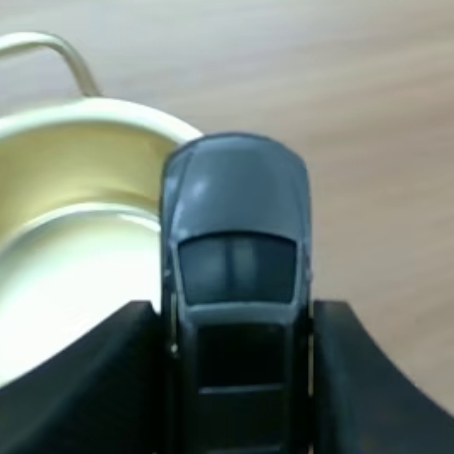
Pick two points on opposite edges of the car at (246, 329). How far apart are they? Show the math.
Real size ≈ 2.3 cm
Endpoints: (165, 329), (309, 330)
Size in pixels = √((309 − 165)² + (330 − 329)²) = 144 px
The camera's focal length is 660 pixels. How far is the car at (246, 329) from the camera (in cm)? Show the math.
Distance from the camera = focal length × real size / size in pixels = 660 × 2.3 / 144 = 10.5 cm
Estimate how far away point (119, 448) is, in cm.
9.3
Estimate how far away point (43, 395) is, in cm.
7.8
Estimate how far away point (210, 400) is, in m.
0.10
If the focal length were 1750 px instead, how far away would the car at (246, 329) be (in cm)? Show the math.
Distance from the camera = focal length × real size / size in pixels = 1750 × 2.3 / 144 = 28.0 cm
